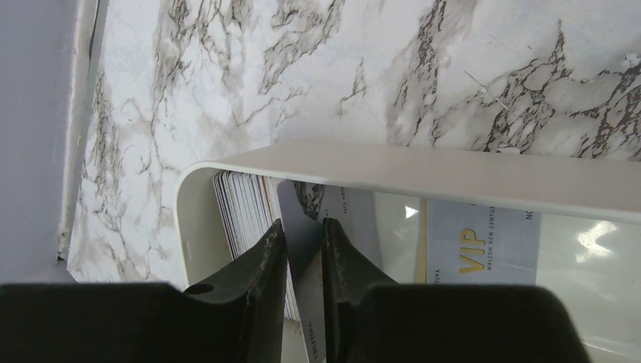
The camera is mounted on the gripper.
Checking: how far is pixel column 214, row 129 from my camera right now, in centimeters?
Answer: 25 centimeters.
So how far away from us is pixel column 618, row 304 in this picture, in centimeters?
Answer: 15 centimeters.
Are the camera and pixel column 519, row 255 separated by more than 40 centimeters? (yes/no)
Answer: No.
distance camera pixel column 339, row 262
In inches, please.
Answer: 4 inches.
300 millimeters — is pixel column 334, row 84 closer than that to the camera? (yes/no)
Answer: Yes.
